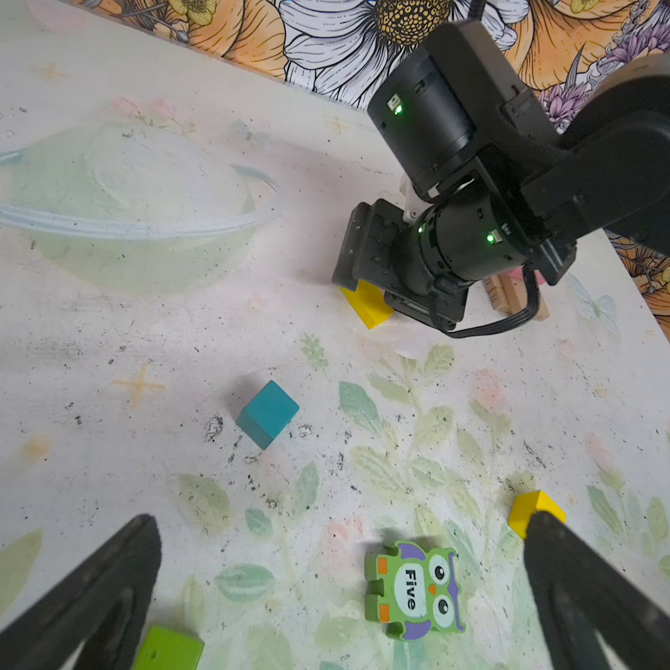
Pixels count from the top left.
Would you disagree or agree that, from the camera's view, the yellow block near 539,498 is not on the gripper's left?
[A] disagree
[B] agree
[B] agree

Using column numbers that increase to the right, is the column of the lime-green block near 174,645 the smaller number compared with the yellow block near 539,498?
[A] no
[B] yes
[B] yes

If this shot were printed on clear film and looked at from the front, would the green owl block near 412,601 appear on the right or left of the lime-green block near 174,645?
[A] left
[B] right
[B] right

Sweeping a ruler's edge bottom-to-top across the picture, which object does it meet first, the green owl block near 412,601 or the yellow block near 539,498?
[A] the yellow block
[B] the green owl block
[B] the green owl block

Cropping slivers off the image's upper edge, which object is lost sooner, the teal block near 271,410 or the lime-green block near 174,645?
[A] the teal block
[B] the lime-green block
[A] the teal block

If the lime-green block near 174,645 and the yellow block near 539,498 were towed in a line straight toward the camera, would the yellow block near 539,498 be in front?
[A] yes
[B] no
[B] no

